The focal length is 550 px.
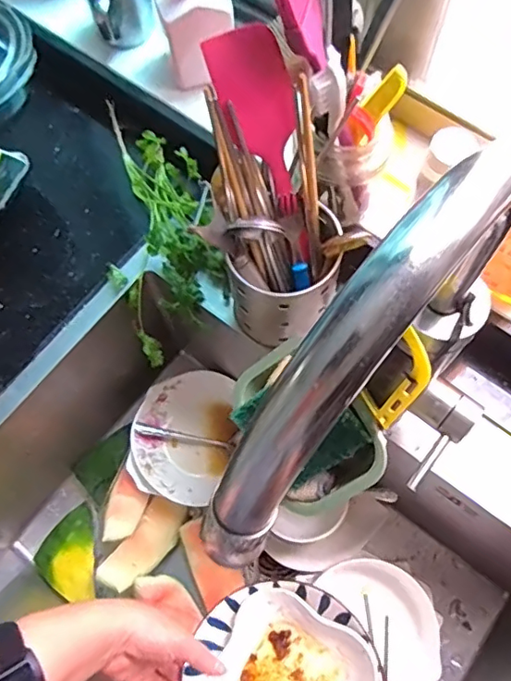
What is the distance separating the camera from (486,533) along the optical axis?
1.739 ft

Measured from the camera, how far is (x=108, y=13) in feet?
1.96

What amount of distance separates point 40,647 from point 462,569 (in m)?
0.49

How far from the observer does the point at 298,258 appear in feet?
1.62

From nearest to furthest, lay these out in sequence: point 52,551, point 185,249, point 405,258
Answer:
1. point 405,258
2. point 185,249
3. point 52,551

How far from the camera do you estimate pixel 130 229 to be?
605mm

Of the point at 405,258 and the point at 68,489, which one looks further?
the point at 68,489

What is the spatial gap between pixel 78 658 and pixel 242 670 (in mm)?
202

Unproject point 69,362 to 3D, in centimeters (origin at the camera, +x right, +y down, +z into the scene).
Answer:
(-19.2, 2.3, 57.6)

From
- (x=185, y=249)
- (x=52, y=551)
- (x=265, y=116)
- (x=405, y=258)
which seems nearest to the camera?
(x=405, y=258)

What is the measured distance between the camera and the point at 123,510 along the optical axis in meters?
0.67

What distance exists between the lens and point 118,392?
2.328ft

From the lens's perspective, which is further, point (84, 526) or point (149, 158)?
point (84, 526)

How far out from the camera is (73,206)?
61.4 centimetres

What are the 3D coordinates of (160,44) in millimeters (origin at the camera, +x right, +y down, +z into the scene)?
(-106, -332, 633)

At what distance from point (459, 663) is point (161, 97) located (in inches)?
28.82

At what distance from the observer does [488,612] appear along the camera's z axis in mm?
635

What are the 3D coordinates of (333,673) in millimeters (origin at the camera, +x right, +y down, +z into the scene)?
(76, 322, 519)

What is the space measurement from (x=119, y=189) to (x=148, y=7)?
196 mm

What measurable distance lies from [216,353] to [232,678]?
361mm

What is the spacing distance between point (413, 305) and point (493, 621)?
63.0 centimetres

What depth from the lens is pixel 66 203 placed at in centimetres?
62.0

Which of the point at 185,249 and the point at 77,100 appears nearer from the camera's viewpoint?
the point at 185,249
